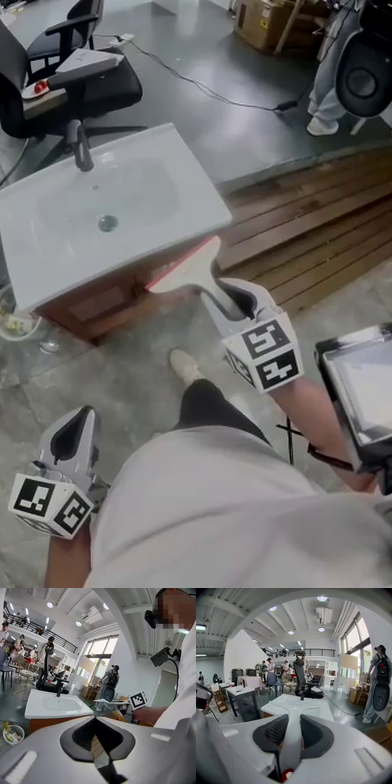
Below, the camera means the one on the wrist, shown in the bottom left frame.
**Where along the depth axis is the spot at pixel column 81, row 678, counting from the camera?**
3.51 metres

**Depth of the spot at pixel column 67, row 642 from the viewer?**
4.88 metres

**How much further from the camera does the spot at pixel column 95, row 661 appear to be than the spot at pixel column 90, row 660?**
0.76 metres

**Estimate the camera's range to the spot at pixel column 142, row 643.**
1.69 metres

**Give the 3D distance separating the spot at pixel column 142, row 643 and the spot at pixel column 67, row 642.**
6.13 metres

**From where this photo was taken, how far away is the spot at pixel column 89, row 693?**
2.77 metres

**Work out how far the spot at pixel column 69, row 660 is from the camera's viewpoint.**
4.30 metres

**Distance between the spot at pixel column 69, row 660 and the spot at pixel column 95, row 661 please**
1.97 metres

